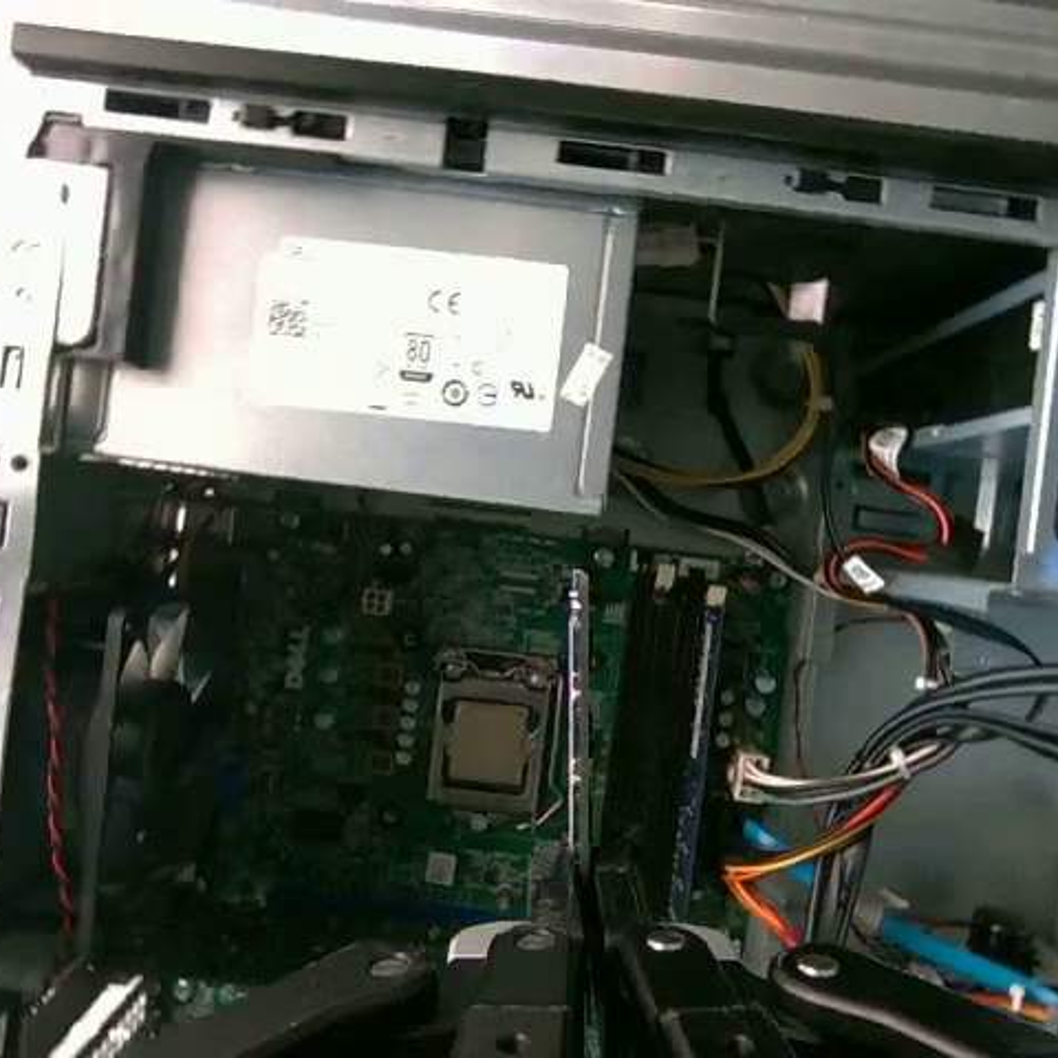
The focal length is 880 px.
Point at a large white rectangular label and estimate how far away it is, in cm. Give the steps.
Position in the image: (411, 336)
Edge pixels: (254, 319), (561, 349)
Apparent size = sqrt((561 - 254)**2 + (349 - 319)**2) = 308 px
Actual size ~ 7.8 cm
Depth = focal length * actual size / apparent size = 880 * 7.8 / 308 = 22.3 cm
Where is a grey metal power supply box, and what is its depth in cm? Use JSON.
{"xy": [181, 245], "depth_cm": 22.1}
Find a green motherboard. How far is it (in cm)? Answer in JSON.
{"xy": [344, 730], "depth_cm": 36.5}
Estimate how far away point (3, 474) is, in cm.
20.9
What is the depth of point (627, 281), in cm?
22.1
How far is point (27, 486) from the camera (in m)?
0.21
